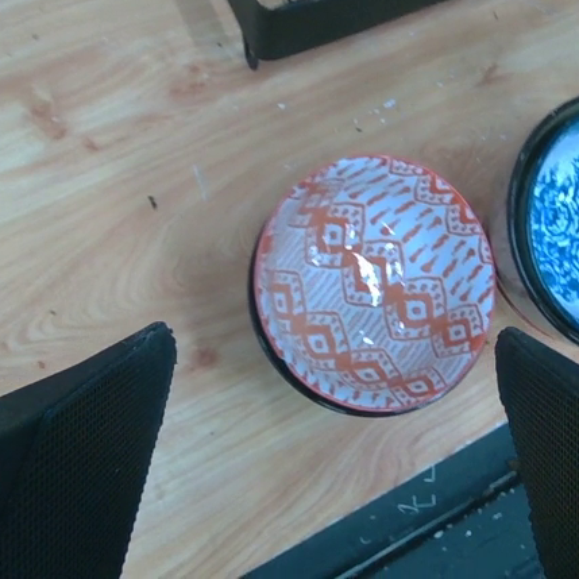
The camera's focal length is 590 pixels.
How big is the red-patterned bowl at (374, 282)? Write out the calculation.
Actual span ≈ 11.7 cm
Edge pixels: (371, 157), (371, 415)
Span in pixels = 415 - 157 = 258 px
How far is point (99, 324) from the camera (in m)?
0.33
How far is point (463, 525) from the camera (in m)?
0.34
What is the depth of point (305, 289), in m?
0.30
